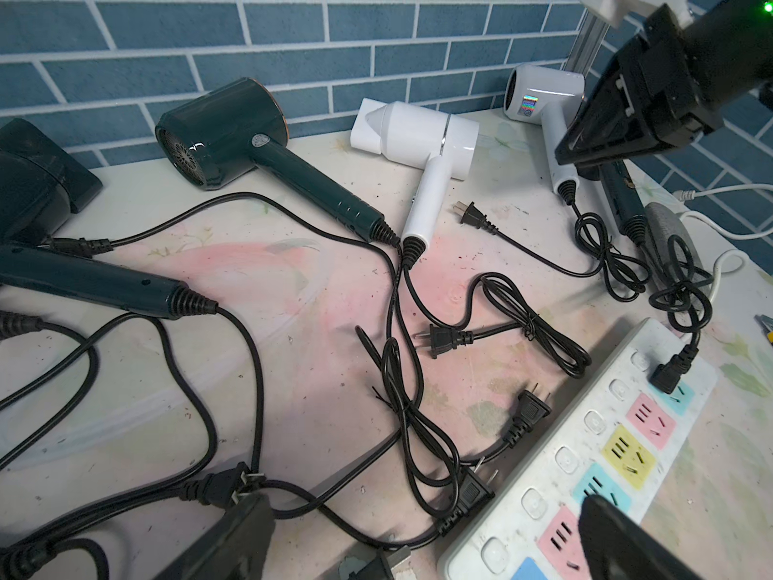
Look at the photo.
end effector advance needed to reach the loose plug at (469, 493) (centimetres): 9
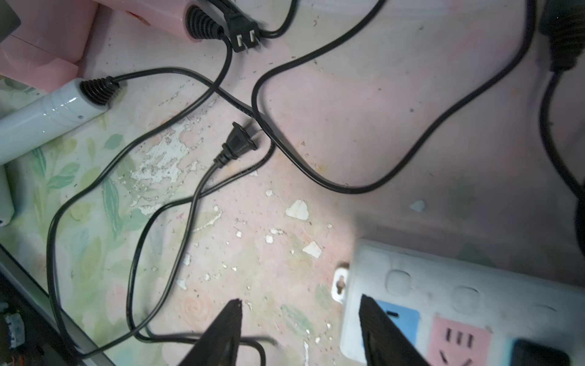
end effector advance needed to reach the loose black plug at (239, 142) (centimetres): 12
